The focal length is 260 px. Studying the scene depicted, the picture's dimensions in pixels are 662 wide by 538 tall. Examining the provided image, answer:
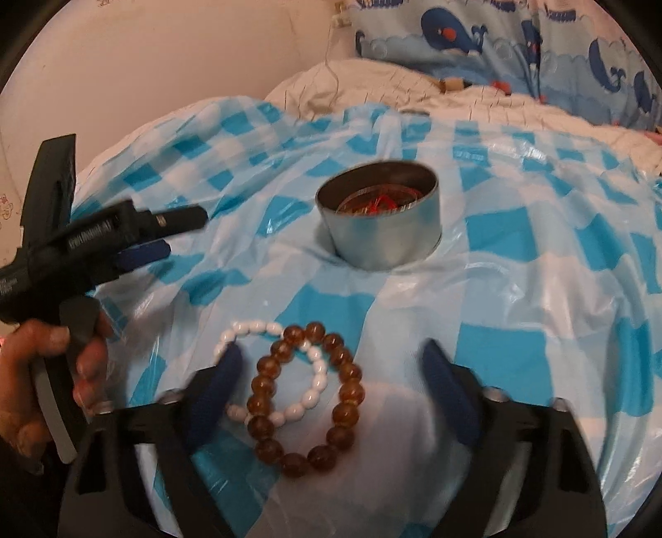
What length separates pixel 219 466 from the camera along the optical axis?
0.281ft

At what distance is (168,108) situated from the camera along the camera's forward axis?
1.889ft

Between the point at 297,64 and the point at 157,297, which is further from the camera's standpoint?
the point at 297,64

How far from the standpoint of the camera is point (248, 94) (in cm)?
78.9

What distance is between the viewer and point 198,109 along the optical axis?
1.112 ft

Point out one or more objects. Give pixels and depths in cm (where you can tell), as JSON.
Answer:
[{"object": "round metal tin", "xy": [382, 219], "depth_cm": 15.8}, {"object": "blue-and-white checked plastic sheet", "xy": [517, 290], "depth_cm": 13.2}, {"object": "amber bead bracelet", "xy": [306, 397]}, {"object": "white bead bracelet", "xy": [277, 419]}]

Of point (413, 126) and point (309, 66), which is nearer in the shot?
point (413, 126)

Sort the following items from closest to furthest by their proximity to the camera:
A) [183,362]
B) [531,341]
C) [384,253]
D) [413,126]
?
[531,341] < [183,362] < [384,253] < [413,126]

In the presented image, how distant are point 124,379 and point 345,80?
3.337 ft

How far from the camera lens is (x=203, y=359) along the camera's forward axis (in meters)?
0.13

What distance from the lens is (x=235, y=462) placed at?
8.7 cm

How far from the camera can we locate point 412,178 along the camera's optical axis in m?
0.21

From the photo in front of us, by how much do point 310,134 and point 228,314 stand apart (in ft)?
1.79

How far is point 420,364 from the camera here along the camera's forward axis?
0.369 ft

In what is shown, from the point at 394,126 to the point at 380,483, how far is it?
0.44 meters

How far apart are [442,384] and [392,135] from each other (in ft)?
1.19

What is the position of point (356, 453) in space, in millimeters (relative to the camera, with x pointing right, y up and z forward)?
(10, -73, 88)

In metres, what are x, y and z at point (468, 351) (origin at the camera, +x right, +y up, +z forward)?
(0.068, -0.037, 0.111)
